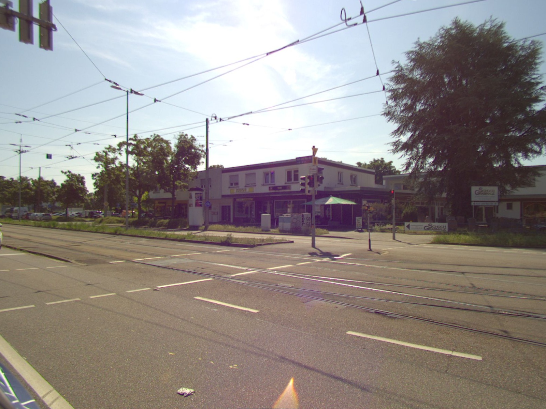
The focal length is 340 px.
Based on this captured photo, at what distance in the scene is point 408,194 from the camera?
123 ft

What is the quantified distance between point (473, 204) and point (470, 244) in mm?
11544

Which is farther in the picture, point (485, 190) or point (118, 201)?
point (118, 201)

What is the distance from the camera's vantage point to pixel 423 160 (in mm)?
32008

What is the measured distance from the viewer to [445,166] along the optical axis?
112ft

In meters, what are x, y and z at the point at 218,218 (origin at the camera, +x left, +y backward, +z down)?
(7.35, -46.04, 1.84)

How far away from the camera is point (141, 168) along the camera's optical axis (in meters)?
46.8

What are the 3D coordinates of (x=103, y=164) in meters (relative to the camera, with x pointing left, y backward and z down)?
(21.96, -43.85, -5.02)

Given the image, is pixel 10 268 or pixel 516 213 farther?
pixel 516 213

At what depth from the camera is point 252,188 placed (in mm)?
39244

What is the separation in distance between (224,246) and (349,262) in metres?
7.12

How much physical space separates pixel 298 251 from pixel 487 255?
7.18 m

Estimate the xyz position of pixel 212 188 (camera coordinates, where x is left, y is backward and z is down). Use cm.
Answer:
(789, -4395, -199)

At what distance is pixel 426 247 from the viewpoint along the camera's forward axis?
57.4ft

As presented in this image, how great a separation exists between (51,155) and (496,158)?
32894mm

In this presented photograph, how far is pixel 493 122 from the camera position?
28.4 meters

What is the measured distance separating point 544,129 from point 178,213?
45292mm

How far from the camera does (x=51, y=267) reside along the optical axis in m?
9.57

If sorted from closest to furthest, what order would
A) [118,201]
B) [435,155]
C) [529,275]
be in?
[529,275] → [435,155] → [118,201]

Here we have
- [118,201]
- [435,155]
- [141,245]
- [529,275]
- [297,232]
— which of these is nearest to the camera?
[529,275]

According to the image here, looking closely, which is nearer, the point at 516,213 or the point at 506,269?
the point at 506,269

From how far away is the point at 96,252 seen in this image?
13.9 meters

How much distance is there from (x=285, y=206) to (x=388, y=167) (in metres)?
27.2
